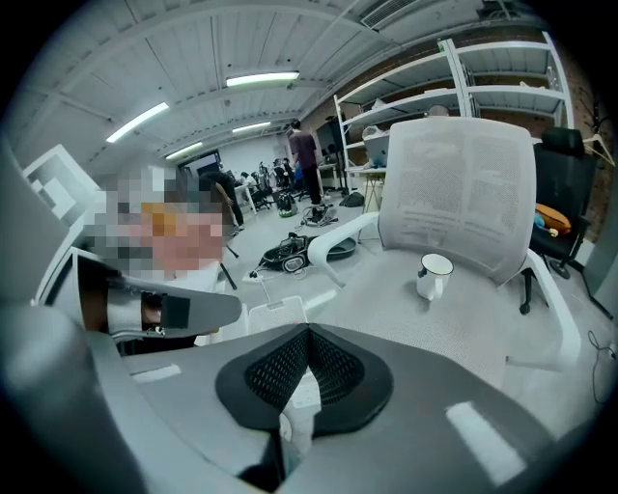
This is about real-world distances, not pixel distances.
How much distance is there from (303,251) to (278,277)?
0.951 ft

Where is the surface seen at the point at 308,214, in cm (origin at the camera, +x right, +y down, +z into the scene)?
(-1.6, -53.0, 207.5)

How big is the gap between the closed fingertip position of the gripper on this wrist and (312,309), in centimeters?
77.0

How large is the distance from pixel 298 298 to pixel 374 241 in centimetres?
96.8

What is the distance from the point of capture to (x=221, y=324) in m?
0.099

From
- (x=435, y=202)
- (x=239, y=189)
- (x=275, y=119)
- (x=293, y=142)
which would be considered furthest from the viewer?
(x=275, y=119)

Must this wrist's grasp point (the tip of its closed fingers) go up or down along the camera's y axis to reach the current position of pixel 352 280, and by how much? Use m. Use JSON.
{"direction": "down", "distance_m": 0.034}

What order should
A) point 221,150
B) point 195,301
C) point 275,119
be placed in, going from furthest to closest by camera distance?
point 221,150 → point 275,119 → point 195,301

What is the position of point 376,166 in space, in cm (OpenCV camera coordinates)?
(47.4, -60.7, 90.5)

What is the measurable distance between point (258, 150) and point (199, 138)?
88.74 inches

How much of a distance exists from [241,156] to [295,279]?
5.816 metres

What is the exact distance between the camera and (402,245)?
48.4 centimetres

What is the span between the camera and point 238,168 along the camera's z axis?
4833mm

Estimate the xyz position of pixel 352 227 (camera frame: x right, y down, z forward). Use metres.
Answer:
(0.127, -0.070, 0.415)

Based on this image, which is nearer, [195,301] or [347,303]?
[195,301]

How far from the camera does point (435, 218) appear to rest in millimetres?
357

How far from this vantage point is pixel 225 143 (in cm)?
417.2

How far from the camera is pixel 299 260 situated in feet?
3.622

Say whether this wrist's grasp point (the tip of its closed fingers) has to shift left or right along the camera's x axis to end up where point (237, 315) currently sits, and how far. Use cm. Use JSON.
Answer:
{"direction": "left", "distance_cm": 6.0}

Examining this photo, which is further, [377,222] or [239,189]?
[239,189]

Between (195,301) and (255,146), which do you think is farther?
(255,146)

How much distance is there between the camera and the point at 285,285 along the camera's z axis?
1047mm

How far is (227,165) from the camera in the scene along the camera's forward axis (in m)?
4.678

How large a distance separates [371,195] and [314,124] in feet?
11.301

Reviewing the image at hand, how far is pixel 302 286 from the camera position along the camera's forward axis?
39.44 inches

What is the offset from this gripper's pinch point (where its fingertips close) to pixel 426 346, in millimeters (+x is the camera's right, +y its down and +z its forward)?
(233, 133, 101)

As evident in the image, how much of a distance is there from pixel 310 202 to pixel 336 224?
1608 mm
